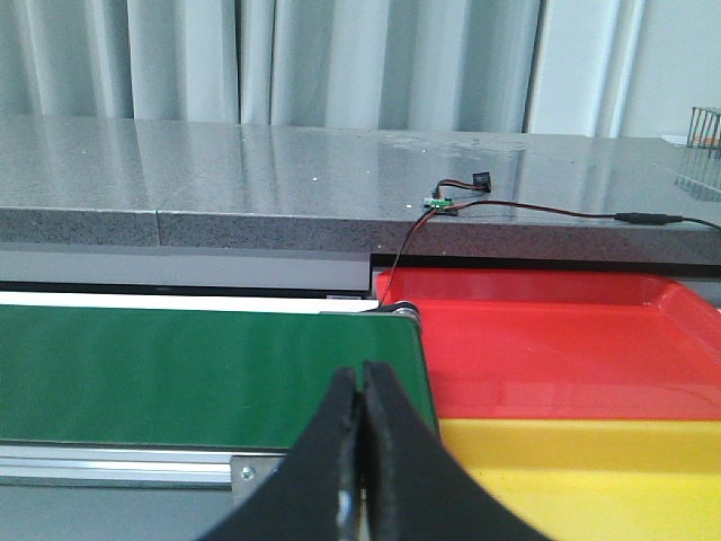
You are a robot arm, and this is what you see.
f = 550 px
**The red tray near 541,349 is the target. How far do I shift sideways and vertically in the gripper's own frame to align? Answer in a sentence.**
The sideways and vertical offset from the gripper's axis to the red tray near 541,349 is 165 mm right and 191 mm down.

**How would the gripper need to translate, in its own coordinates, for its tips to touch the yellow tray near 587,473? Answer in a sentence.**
Go 147 mm right, 192 mm down and 198 mm forward.

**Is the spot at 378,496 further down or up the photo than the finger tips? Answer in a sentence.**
In the photo, the spot at 378,496 appears further down.

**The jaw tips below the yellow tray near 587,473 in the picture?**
No.

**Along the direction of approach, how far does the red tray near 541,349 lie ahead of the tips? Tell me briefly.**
Something like 357 mm.

